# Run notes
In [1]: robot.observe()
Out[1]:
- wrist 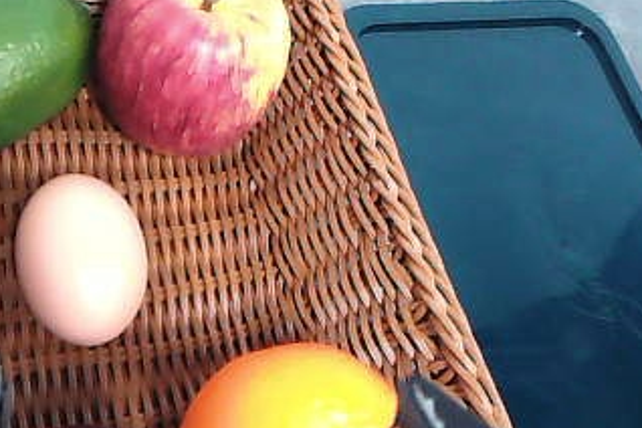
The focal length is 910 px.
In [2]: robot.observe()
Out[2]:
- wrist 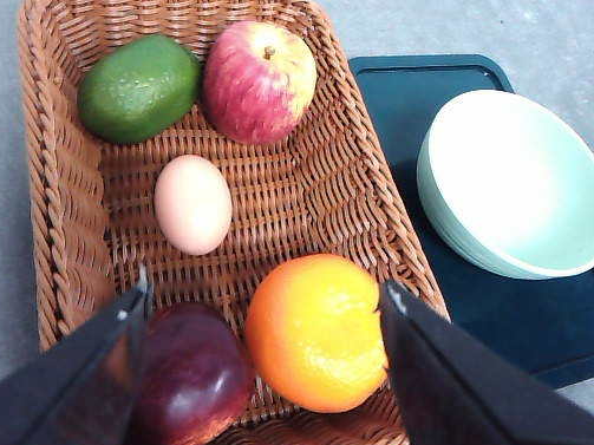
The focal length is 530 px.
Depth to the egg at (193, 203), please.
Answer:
29.6cm
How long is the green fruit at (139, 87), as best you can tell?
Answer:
7.8cm
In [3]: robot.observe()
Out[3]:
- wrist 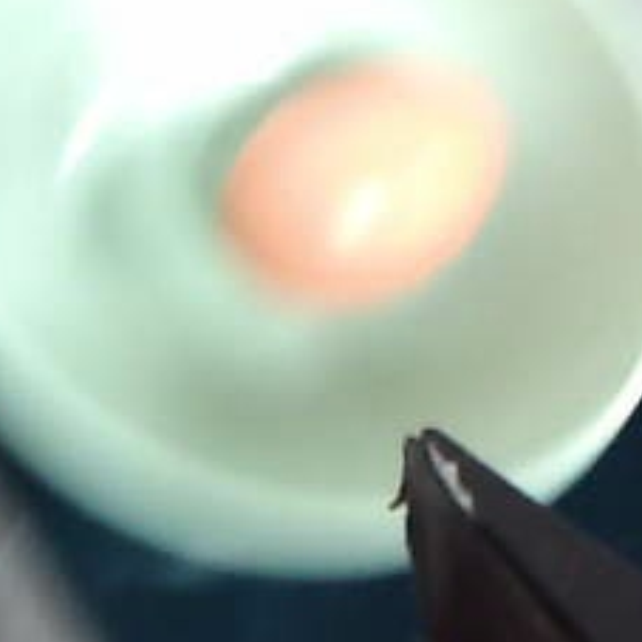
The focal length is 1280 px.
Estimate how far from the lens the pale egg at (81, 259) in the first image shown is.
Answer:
29.6cm
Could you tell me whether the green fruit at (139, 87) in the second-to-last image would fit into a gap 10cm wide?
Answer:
yes
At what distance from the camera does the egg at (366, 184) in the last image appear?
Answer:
26.3cm
